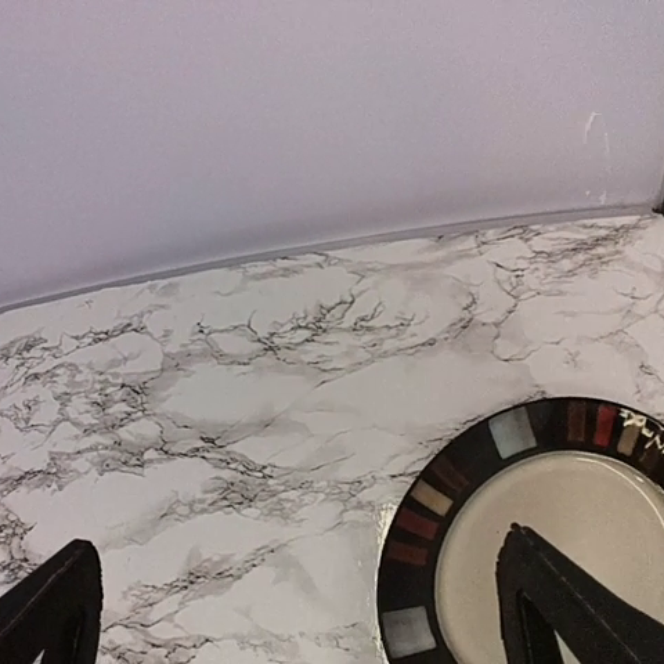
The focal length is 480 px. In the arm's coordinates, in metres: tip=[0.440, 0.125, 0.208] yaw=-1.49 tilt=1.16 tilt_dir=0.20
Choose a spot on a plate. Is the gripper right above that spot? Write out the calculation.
Plate: at (587, 471)
Going straight down, the gripper lands at: (381, 619)
Error right in the picture ≈ 0.138 m
Error up in the picture ≈ 0.069 m
Picture right, in the arm's axes = (cos(yaw), sin(yaw)) = (cos(-1.49), sin(-1.49)) = (0.081, -0.997)
Picture up, in the arm's axes = (-sin(yaw), cos(yaw)) = (0.997, 0.081)
Move = error right · picture right + error up · picture up = 0.138 · (0.081, -0.997) + 0.069 · (0.997, 0.081) = (0.080, -0.132) m
Goal = tip + move = (0.440, 0.125) + (0.080, -0.132) = (0.520, -0.007) m
Distance to move = √(0.080² + (-0.132)²) = 0.154 m
Lined up (within 0.02 m)? 0.154 ≥ 0.02, so no
